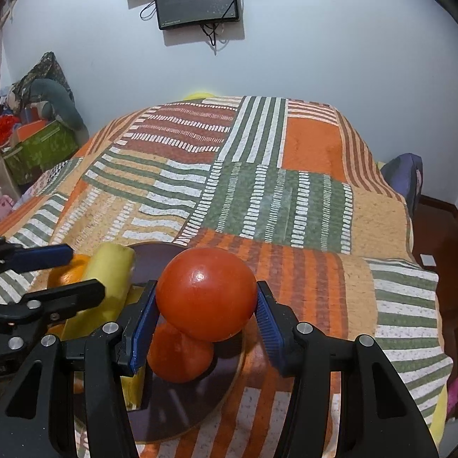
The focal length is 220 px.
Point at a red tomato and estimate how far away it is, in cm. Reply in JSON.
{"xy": [206, 290], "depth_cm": 9.0}
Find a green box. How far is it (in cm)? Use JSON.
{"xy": [52, 145], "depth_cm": 110.8}
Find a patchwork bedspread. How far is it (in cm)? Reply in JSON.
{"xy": [279, 183], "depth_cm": 29.0}
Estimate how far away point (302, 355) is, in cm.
6.2
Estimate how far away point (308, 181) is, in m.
0.280
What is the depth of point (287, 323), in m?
0.077
